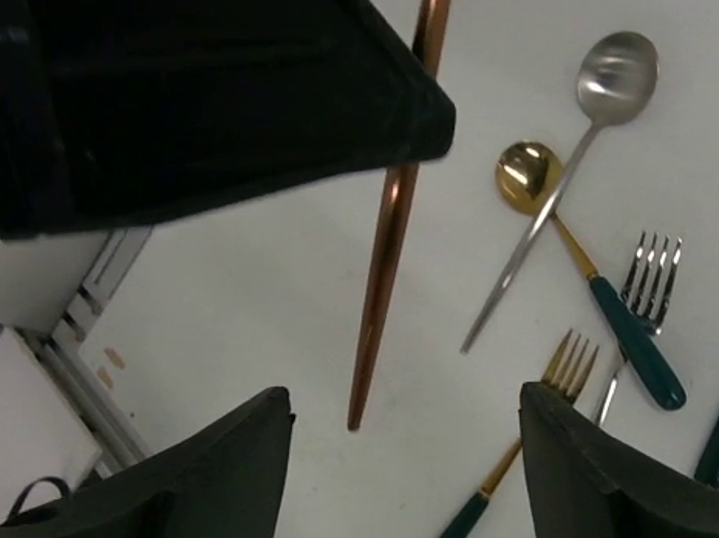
Input: Measuring in pixels up from the bottom edge of the photo, is the fork near 566,374 at a lesser height than the silver spoon near 617,74?
(A) yes
(B) no
Output: (A)
Input: If paint floods the photo upward from the bottom, does the fork near 566,374 stay clear of it longer than the silver spoon near 617,74?
(A) yes
(B) no
Output: (B)
